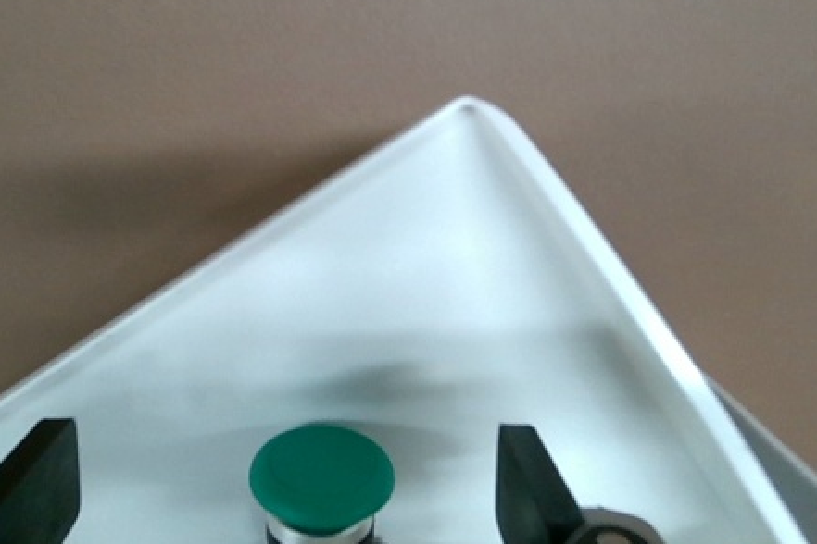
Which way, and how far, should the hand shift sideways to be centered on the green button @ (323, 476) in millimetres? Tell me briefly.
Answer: 6 mm right, approximately.
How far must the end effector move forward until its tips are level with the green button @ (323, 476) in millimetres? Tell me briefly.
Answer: 22 mm from the fingertips.
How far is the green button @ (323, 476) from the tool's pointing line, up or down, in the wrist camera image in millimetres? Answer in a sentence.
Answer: Jog 20 mm down.
